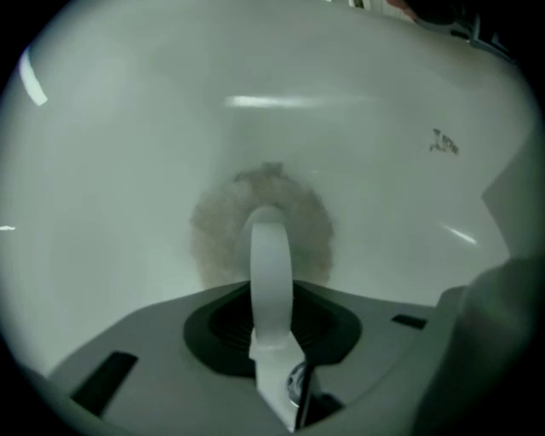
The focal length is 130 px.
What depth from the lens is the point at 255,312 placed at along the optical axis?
0.248 ft

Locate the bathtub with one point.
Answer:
(127, 170)

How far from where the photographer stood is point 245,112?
145 millimetres

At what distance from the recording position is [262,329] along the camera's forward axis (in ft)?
0.251
